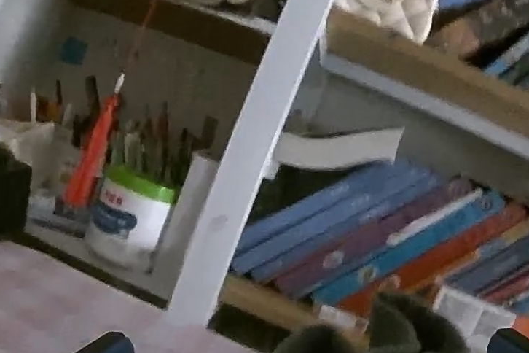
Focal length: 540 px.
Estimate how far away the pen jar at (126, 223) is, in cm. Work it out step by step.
Physical span ~ 9.7 cm
Endpoints: (113, 262), (144, 176)
Span in the image = sqrt((144 - 113)**2 + (262 - 176)**2) = 91 px
Depth = focal length * physical span / span in the image = 540 * 9.7 / 91 = 57.6 cm
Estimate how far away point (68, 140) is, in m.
0.650
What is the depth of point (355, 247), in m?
0.572
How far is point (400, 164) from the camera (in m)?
0.580
